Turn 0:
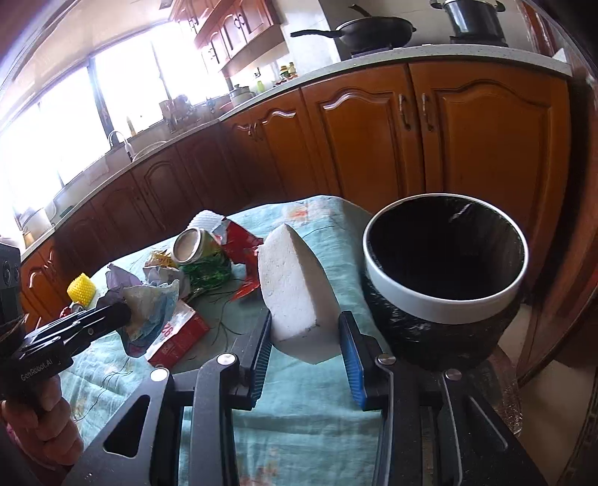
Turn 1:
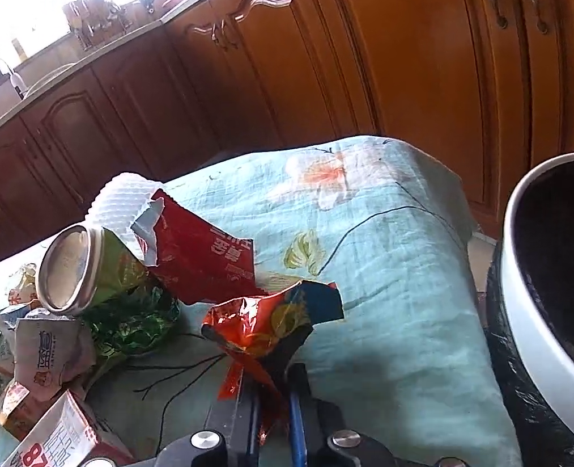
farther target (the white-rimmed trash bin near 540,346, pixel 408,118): pixel 408,118
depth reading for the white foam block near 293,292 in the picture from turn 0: 4.7 inches
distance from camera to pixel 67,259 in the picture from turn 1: 6.1 inches
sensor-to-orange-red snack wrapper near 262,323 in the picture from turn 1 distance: 4.0 inches
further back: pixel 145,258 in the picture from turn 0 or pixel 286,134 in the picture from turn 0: pixel 286,134 in the picture from turn 0
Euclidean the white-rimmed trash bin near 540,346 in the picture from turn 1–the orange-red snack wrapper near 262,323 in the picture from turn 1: 4.3 inches
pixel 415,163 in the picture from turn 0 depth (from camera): 24.0 inches
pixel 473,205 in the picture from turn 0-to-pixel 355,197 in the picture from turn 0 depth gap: 25.9 inches
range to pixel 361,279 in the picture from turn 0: 10.2 inches
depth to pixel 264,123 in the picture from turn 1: 48.0 inches
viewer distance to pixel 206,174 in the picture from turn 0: 57.0 inches
